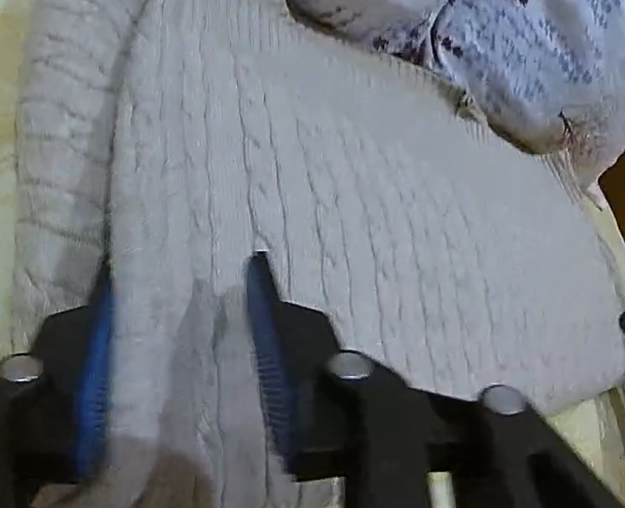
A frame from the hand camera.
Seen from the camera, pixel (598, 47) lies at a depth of 15.2 inches.
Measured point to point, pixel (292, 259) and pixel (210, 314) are 1.6 inches apart.
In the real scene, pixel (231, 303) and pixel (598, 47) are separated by 16.4 inches, point to point.
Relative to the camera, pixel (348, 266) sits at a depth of 6.9 inches.
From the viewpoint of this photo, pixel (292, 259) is 6.3 inches away.
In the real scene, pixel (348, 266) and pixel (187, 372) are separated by 3.1 inches, point to point.
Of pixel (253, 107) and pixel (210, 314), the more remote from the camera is pixel (253, 107).
